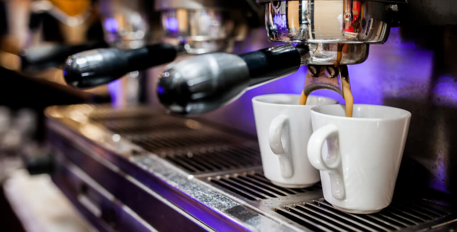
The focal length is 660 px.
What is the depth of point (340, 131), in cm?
39.6
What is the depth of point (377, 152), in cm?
39.5
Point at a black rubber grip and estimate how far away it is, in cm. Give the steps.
Location: (114, 63)
Edges: (63, 74), (176, 50)
Size in the image = sqrt((176 - 63)^2 + (74 - 50)^2) = 116 px
Physical size: about 8.6 cm
Depth = focal length * physical size / size in the image = 660 * 8.6 / 116 = 48.9 cm
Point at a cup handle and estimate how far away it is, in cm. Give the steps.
Location: (329, 159)
Edges: (319, 128), (340, 199)
Size in the image = sqrt((340 - 319)^2 + (199 - 128)^2) = 74 px
Physical size: about 4.5 cm
Depth = focal length * physical size / size in the image = 660 * 4.5 / 74 = 40.1 cm
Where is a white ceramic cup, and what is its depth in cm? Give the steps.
Location: (358, 154)
Edges: (356, 213), (359, 104)
Size in the image = sqrt((359 - 356)^2 + (213 - 104)^2) = 109 px
Physical size: about 6.6 cm
Depth = focal length * physical size / size in the image = 660 * 6.6 / 109 = 40.0 cm
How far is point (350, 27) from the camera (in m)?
0.398
